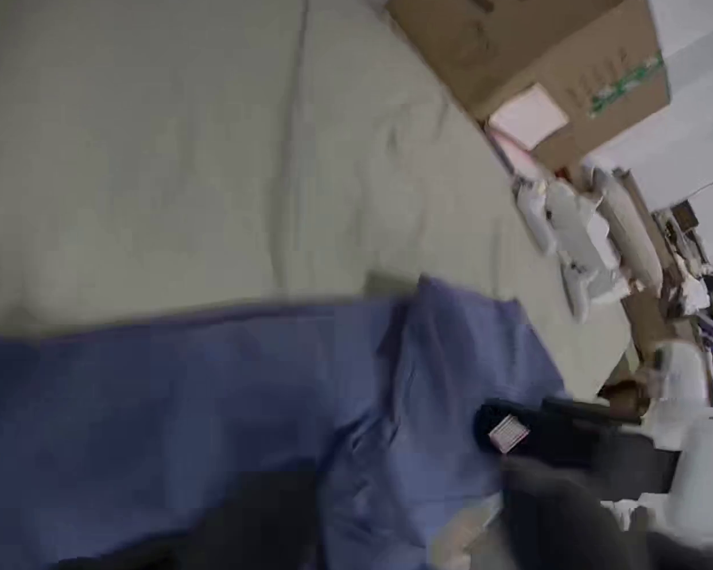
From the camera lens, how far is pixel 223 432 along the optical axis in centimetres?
13.4

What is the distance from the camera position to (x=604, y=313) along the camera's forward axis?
0.594m

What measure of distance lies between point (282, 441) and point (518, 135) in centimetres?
81.6

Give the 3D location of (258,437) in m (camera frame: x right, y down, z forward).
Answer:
(-0.049, 0.071, 0.141)

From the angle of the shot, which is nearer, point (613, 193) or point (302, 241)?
point (302, 241)

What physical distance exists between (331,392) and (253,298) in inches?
2.68

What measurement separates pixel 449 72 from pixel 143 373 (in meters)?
0.784

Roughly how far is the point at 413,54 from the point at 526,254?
0.527m

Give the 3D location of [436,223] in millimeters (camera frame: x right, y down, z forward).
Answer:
(79, -64, 321)

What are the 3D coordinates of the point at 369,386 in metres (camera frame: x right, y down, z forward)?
(0.007, 0.058, 0.182)

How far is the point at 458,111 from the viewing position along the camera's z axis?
570 mm

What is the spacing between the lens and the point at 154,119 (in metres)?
0.194

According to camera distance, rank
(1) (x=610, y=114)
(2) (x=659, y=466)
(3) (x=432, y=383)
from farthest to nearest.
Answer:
(1) (x=610, y=114)
(3) (x=432, y=383)
(2) (x=659, y=466)

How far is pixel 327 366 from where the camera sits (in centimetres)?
17.7

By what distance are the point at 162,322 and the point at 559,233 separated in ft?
2.266

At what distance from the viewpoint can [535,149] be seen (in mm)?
751

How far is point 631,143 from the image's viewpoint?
1.510 meters

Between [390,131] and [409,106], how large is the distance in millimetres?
114

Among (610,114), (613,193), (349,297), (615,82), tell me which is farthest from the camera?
(613,193)

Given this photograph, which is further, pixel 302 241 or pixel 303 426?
pixel 302 241

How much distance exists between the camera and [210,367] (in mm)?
147

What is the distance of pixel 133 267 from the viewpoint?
150 millimetres
